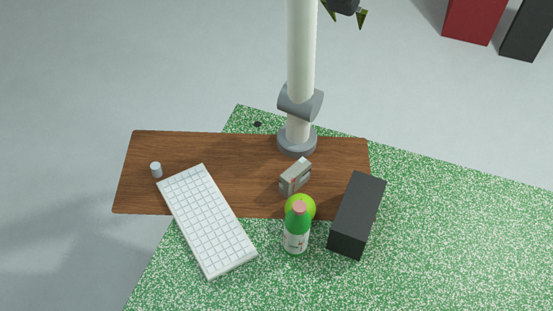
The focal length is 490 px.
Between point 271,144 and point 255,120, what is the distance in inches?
3.83

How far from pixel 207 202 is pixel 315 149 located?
0.332 metres

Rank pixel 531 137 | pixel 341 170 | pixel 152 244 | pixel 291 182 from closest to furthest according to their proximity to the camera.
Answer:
pixel 291 182 → pixel 341 170 → pixel 152 244 → pixel 531 137

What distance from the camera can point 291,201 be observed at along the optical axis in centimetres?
115.9

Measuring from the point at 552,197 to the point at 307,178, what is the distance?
2.081ft

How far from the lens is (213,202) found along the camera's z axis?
1.208m

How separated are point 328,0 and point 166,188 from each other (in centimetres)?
62.0

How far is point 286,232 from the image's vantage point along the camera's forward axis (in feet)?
3.525

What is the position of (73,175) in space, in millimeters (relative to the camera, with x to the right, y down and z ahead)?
(-839, 83, 2026)

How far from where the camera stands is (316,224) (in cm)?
119.7

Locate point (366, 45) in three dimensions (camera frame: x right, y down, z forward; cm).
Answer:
(47.6, -57.7, 257.6)

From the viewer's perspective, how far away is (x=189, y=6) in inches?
108.00

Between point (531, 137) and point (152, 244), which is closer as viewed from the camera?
point (152, 244)

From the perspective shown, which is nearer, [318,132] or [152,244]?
[318,132]

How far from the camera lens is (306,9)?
92.3cm

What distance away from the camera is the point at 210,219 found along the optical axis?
1.177 meters

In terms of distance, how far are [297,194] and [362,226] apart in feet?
0.578

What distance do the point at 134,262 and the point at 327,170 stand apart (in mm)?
898

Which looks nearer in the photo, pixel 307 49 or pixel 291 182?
pixel 307 49

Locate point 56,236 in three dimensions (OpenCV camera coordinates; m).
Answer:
(-0.833, 0.307, 1.854)

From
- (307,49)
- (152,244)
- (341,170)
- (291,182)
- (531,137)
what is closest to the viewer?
(307,49)

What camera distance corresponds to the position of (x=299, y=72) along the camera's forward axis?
3.533 ft

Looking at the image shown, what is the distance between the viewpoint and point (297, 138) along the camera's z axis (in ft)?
4.210
